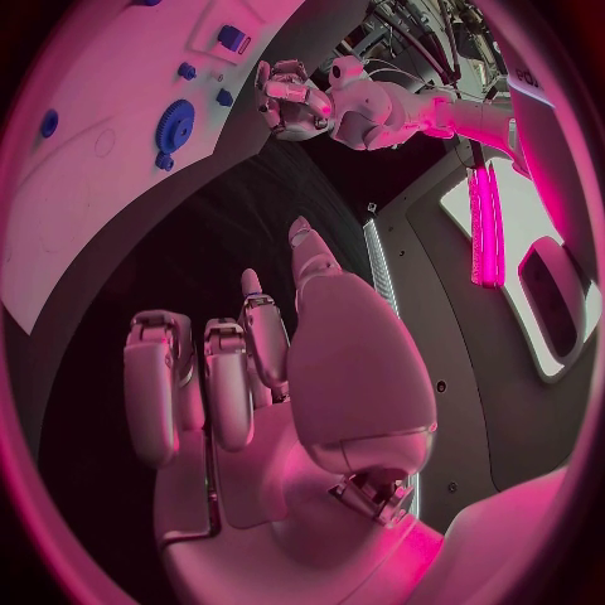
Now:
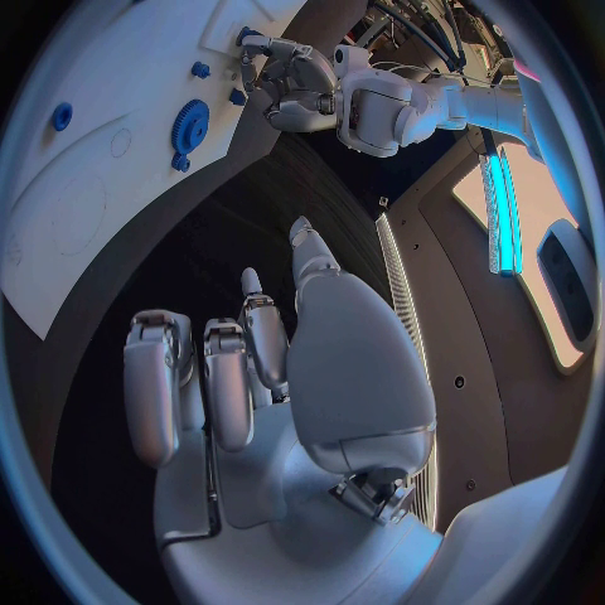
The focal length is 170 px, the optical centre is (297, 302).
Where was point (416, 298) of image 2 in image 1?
[401, 304]
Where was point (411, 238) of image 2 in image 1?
[397, 245]
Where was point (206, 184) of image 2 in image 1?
[190, 183]
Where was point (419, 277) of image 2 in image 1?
[404, 284]
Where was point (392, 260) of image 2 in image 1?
[378, 266]
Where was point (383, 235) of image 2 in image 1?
[371, 240]
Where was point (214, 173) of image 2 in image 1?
[200, 172]
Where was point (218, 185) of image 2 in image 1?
[204, 184]
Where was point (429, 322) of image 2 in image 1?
[412, 328]
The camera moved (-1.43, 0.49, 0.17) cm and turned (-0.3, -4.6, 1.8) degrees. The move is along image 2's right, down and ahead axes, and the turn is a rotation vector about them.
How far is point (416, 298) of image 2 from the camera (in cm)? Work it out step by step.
Same point in image 1: (401, 304)
Lens distortion: too large to triangulate
Estimated depth ≈ 145.6 cm
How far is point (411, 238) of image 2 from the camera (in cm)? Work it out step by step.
Same point in image 1: (397, 245)
Lens distortion: too large to triangulate
Estimated depth ≈ 176.7 cm
